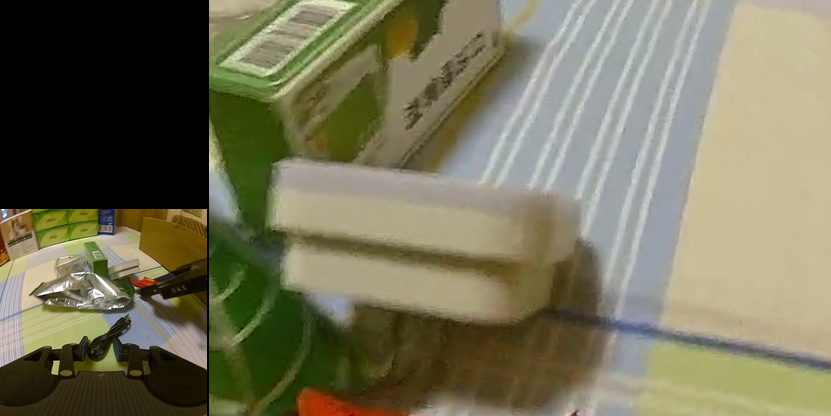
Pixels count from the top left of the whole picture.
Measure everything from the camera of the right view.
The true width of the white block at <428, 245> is 1.1 inches.
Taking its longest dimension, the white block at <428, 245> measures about 2.5 inches.
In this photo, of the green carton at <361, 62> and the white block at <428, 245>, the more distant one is the green carton.
